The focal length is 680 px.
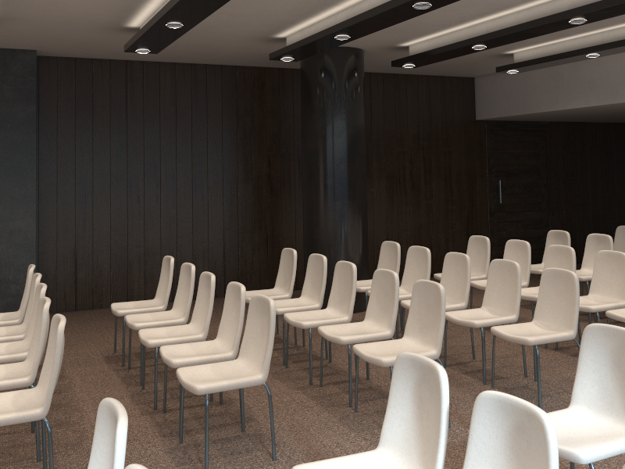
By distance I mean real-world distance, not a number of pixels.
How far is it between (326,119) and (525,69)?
8.87 ft

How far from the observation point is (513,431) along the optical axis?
2.44 meters

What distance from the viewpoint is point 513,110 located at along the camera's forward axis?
33.6 feet

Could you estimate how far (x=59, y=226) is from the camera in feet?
27.6

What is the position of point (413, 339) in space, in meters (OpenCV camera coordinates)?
(0.70, 0.72, 4.96)

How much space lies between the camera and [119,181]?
8678 mm

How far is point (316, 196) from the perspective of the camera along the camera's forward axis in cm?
818

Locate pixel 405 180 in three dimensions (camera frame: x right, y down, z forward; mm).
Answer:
(1432, -837, 10534)

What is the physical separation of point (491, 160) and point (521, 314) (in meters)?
3.80

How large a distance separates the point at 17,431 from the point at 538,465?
11.8ft

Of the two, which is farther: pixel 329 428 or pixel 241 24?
pixel 241 24

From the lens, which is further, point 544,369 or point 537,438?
point 544,369

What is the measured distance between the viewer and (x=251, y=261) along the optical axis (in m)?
9.54

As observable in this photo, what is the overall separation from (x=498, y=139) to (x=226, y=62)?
194 inches

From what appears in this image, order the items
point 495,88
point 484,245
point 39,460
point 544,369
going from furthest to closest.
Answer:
point 495,88 > point 484,245 > point 544,369 > point 39,460

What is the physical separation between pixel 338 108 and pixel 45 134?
3.61 meters

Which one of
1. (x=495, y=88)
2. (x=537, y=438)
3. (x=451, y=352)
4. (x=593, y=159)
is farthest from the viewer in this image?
(x=593, y=159)

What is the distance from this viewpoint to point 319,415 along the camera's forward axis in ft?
16.1

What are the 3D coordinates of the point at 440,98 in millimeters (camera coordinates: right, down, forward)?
(2026, -2140, 10711)

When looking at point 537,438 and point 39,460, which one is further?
point 39,460

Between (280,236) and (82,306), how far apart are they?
2.76 metres

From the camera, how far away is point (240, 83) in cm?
926

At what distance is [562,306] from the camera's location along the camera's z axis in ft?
17.5
